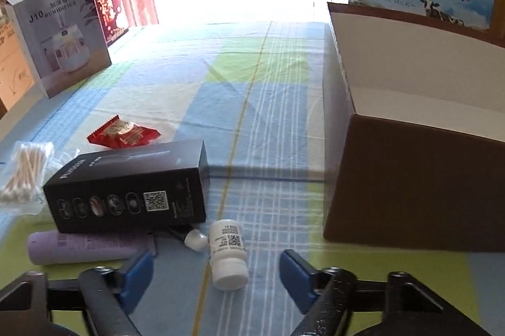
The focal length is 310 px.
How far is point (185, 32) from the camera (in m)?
0.584
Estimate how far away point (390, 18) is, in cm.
28.9
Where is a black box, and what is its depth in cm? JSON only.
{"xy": [155, 185], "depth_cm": 21.8}
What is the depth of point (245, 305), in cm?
20.7
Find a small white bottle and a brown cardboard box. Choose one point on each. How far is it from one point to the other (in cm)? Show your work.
Small white bottle: pixel (228, 255), depth ≈ 20.9 cm
Brown cardboard box: pixel (436, 116), depth ≈ 31.7 cm
Gap in the image plane ≈ 30.9 cm
Depth gap = 31.7 - 20.9 = 10.8 cm
Straight-line distance = √(gap in the image plane² + depth gap²) = √(30.9² + 10.8²) = 32.7 cm
